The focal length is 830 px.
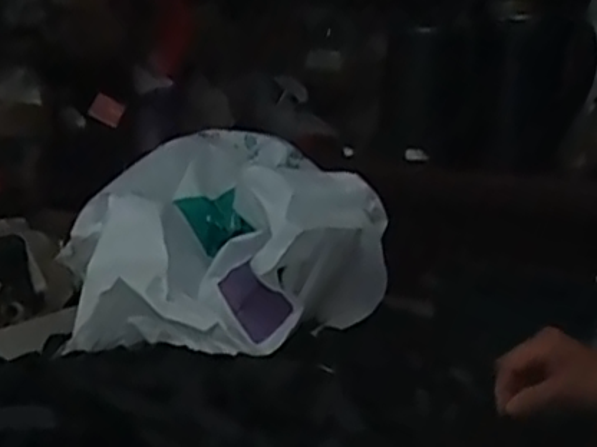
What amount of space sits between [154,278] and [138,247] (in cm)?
3.7

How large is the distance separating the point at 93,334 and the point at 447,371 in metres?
0.359

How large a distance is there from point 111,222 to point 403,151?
625 mm

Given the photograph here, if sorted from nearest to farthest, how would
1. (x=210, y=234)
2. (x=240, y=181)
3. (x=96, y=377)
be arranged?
(x=96, y=377) < (x=240, y=181) < (x=210, y=234)

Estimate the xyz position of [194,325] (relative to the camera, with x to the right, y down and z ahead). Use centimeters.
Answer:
(-9.8, 9.6, 77.5)

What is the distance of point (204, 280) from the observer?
2.786 ft

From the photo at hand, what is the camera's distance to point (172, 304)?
790 mm

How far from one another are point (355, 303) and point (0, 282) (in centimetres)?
174.3

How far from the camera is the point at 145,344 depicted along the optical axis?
816mm

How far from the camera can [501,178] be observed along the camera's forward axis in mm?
1325

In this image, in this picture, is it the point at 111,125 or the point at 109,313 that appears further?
the point at 111,125

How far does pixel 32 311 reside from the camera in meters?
2.407

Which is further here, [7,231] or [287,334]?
[7,231]

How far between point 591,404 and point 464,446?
121 millimetres

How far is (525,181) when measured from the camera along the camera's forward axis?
1.303 meters

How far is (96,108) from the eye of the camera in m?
2.703

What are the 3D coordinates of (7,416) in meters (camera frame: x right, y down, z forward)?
(-0.213, 0.141, 0.599)

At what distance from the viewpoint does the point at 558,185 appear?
131.7cm

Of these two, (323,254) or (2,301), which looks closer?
(323,254)

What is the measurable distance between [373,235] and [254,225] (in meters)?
0.132

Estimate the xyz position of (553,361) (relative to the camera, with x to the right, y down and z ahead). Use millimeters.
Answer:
(226, 123, 743)

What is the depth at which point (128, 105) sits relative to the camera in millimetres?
2891

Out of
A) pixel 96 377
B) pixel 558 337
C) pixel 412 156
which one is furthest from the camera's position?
pixel 412 156
